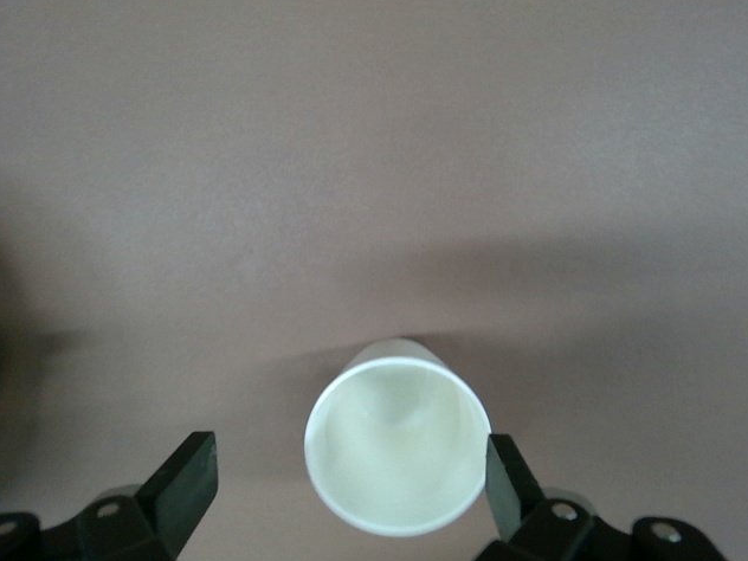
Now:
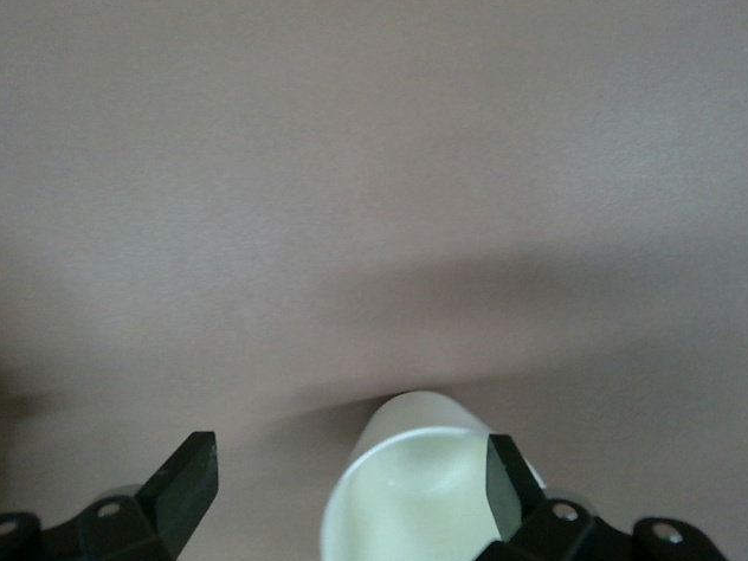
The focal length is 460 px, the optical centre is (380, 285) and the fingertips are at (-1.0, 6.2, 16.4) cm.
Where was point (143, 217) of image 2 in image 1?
[157, 179]
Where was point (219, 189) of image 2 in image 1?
[225, 157]
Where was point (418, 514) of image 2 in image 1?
[390, 443]
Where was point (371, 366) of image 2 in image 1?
[355, 316]
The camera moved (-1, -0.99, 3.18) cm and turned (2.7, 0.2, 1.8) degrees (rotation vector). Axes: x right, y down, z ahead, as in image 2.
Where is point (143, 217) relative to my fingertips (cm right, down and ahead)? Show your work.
Same point in image 1: (157, 179)
Lens distortion: small
Corrected for the turn = (157, 179) rotated by (-2.7, -0.2, -1.8) degrees = (154, 208)
Parallax in x = 154 − 143 = 11 px
Pixels from centre = 154 − 380 = -226 px
Depth = (focal length × move right − pixels from centre × move ahead) ÷ parallax = (460 × (-1) − (-226) × 3.18) ÷ 11 = (-460 − (-718.68)) ÷ 11 = 258.68 ÷ 11 = 23.5 cm
Right of the camera = (x − centre x) × depth ÷ focal length = (143 − 380) × 23.5 ÷ 460 = -12.1 cm
Down from the camera = (y − centre y) × depth ÷ focal length = (217 − 285) × 23.5 ÷ 460 = -3.5 cm
From the fingertips = (right, down, depth) − fingertips = (-12.1, -3.5, 23.5) − (-1.0, 6.2, 16.4) = (-11.1, -9.7, 7.1) cm
Would closing now pinch that exact spot? no
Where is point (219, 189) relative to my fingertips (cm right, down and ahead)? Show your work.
Same point in image 1: (225, 157)
Lens distortion: small
Corrected for the turn = (225, 157) rotated by (-2.7, -0.2, -1.8) degrees = (221, 185)
Parallax in y = 185 − 189 = -4 px, too small to triangulate
Estimated depth ≈ 22.8 cm
Right of the camera = (x − centre x) × depth ÷ focal length = (219 − 380) × 22.8 ÷ 460 = -8.0 cm
Down from the camera = (y − centre y) × depth ÷ focal length = (189 − 285) × 22.8 ÷ 460 = -4.8 cm
From the fingertips = (right, down, depth) − fingertips = (-8.0, -4.8, 22.8) − (-1.0, 6.2, 16.4) = (-7.0, -11.0, 6.4) cm
Would closing now pinch that exact spot? no
